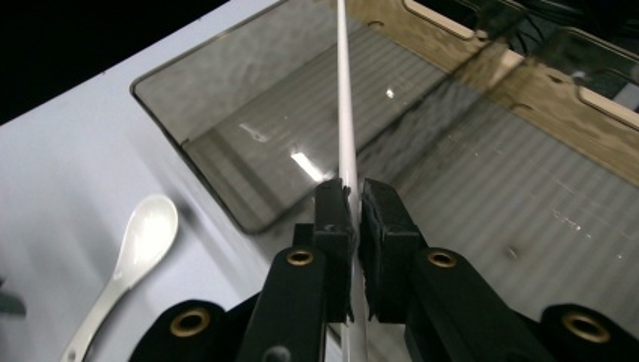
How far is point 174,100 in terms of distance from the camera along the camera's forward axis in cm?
26.3

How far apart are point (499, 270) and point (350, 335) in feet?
0.612

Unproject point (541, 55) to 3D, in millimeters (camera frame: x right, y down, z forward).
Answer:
(174, -99, 254)

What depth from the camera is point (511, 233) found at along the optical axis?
23.5 cm

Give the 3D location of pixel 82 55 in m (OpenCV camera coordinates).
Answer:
(-0.281, -0.149, 0.385)

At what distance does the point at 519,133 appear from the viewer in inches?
10.88

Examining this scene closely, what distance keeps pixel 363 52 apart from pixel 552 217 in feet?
0.747

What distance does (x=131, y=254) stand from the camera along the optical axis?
245 mm

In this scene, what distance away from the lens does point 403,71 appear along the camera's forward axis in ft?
1.057

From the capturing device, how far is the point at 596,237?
228mm

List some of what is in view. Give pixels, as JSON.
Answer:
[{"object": "white chopstick", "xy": [344, 113]}]

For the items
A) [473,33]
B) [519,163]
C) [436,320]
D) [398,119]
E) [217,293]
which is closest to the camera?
[436,320]

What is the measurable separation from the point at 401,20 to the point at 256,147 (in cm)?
20.4

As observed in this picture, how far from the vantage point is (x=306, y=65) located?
33.7 centimetres

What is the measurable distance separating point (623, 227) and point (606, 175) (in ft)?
0.139

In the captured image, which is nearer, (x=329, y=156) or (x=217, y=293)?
(x=217, y=293)

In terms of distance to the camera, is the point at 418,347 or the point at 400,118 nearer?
the point at 418,347

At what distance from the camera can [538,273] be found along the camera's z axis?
21.9cm
